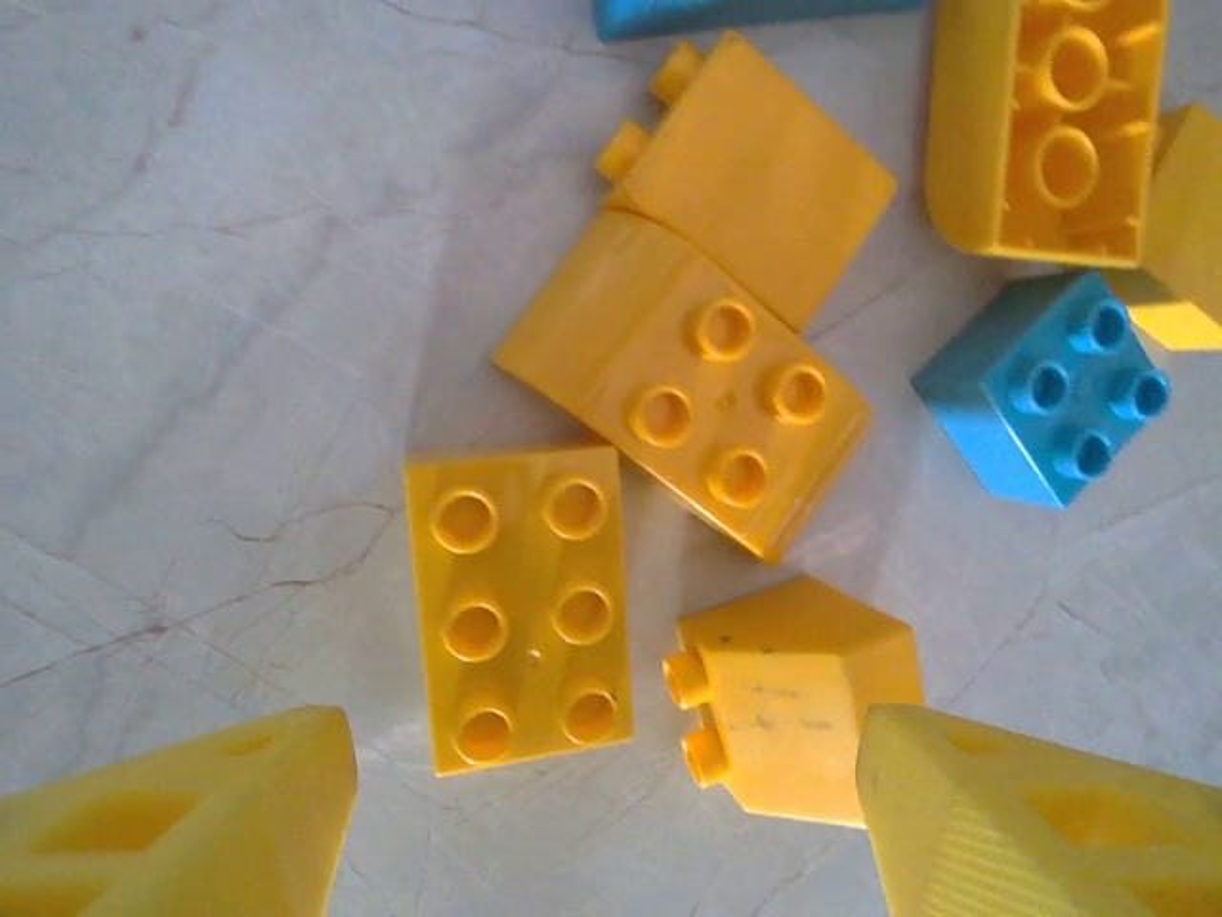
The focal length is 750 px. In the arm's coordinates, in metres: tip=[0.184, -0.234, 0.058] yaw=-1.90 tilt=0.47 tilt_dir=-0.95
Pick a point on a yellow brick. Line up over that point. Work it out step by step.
Yellow brick: at (516, 533)
Where the gripper would land: (565, 683)
Gap right in the picture ≈ -0.008 m
Gap up in the picture ≈ 0.023 m
Picture right, in the arm's axes = (cos(yaw), sin(yaw)) = (cos(-1.90), sin(-1.90)) = (-0.323, -0.946)
Picture up, in the arm's axes = (-sin(yaw), cos(yaw)) = (0.946, -0.323)
Move = gap right * picture right + gap up * picture up = -0.008 * (-0.323, -0.946) + 0.023 * (0.946, -0.323) = (0.024, 0.000) m
New position = tip + move = (0.184, -0.234) + (0.024, 0.000) = (0.208, -0.234) m
Distance to move = sqrt(0.024^2 + 0.000^2) = 0.024 m
Lined up before moving (within 0.02 m)? 0.024 >= 0.02, so no
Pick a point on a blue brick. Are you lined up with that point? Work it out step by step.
Blue brick: at (1041, 390)
Where the gripper would land: (565, 683)
Gap right in the picture ≈ 0.086 m
Gap up in the picture ≈ 0.043 m
Picture right, in the arm's axes = (cos(yaw), sin(yaw)) = (cos(-1.90), sin(-1.90)) = (-0.323, -0.946)
Picture up, in the arm's axes = (-sin(yaw), cos(yaw)) = (0.946, -0.323)
Move = gap right * picture right + gap up * picture up = 0.086 * (-0.323, -0.946) + 0.043 * (0.946, -0.323) = (0.013, -0.095) m
New position = tip + move = (0.184, -0.234) + (0.013, -0.095) = (0.197, -0.329) m
Distance to move = sqrt(0.013^2 + (-0.095)^2) = 0.096 m
Lined up (within 0.02 m)? 0.096 >= 0.02, so no
